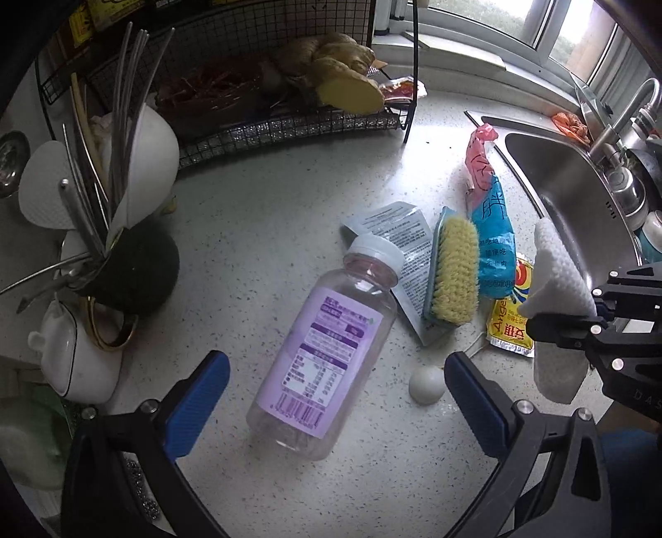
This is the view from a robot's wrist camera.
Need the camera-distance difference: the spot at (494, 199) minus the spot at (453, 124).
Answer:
Roughly -9.7 cm.
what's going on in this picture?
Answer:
a gripper is held over a speckled kitchen counter with assorted household items on it, next to a metal sink and a window.
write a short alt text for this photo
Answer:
cluttered pale kitchen counter beside a sink, seen from above a gripper.
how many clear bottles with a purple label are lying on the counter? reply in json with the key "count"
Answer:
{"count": 1}
